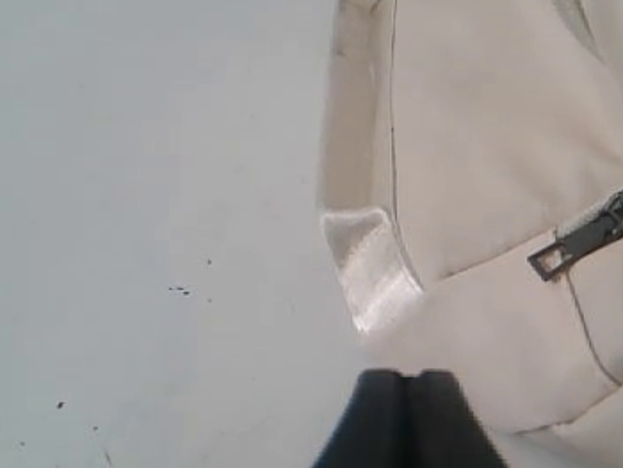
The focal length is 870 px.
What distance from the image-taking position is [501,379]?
0.792ft

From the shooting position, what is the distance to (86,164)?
15.52 inches

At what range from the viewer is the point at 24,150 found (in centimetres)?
40.8

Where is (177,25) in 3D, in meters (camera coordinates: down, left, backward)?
(-0.111, 0.071, -0.471)

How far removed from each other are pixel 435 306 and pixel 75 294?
14.6 centimetres

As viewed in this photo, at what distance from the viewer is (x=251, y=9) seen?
0.474 metres

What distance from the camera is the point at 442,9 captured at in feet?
1.107

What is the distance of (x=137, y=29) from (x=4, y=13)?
0.084 meters

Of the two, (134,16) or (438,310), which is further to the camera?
(134,16)

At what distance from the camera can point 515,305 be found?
0.775 ft

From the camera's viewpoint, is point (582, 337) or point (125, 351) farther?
point (125, 351)

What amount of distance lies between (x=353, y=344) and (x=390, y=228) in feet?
0.145

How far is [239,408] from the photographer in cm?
28.7

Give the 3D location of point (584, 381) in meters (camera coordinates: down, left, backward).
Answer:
(0.037, -0.068, -0.216)

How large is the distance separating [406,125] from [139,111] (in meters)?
0.162

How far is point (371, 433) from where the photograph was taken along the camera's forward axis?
0.319 feet

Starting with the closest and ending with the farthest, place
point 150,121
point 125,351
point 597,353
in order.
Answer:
point 597,353 → point 125,351 → point 150,121
